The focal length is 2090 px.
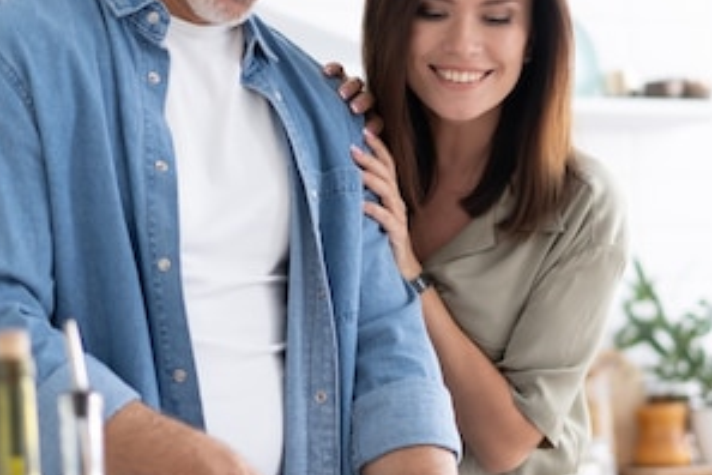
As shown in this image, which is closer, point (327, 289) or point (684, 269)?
point (327, 289)

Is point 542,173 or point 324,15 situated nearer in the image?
point 542,173

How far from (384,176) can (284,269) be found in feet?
0.96

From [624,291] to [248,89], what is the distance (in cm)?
227

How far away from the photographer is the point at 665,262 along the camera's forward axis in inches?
174

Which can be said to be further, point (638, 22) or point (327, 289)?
point (638, 22)

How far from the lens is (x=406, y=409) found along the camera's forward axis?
2117 millimetres

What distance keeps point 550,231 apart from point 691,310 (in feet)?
6.06

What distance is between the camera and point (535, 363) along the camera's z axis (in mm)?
2537

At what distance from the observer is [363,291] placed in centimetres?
222

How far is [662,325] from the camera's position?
4235 mm

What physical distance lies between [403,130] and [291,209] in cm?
45

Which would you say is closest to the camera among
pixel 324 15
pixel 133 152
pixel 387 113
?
pixel 133 152

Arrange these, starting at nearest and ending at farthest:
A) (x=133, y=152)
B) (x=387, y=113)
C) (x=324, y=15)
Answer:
(x=133, y=152) < (x=387, y=113) < (x=324, y=15)

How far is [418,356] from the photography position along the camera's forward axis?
2.19m

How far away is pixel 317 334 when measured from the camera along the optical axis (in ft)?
6.91

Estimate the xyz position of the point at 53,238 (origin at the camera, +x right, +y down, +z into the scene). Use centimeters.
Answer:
(-29, 0, 198)

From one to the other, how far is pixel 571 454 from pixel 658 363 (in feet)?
5.99

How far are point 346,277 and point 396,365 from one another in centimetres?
11

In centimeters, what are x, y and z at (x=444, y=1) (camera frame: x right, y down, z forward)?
(11, -29, 256)

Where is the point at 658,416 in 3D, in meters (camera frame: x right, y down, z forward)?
(0.61, 0.36, 4.18)

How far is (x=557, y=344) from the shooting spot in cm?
254

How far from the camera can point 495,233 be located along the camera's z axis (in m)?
2.57
